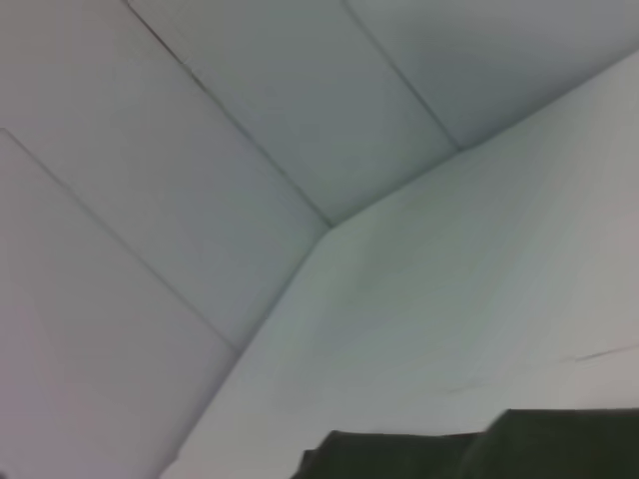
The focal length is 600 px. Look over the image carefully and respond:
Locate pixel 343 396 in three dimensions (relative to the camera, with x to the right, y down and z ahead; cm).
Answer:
(2.1, 17.4, 68.2)

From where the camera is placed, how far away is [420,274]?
785mm

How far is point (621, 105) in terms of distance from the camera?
74.2 centimetres

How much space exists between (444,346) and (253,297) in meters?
0.633

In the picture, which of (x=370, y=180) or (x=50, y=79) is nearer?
(x=50, y=79)

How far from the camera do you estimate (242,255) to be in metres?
1.193

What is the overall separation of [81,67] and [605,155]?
34.27 inches

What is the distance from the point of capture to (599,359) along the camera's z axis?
0.440 meters

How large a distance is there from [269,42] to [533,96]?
46.7 centimetres

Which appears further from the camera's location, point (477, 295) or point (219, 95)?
point (219, 95)

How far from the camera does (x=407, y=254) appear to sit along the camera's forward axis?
2.873 feet

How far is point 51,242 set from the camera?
963 millimetres

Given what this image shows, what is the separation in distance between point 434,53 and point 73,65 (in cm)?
62.4

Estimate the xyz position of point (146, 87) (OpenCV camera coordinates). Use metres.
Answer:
(-0.338, -0.294, 1.153)

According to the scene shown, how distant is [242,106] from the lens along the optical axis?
121.5 centimetres

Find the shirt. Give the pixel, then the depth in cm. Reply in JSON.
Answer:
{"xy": [479, 450], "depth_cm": 45.5}

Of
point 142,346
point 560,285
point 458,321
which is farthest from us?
point 142,346

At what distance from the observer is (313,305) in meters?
1.018
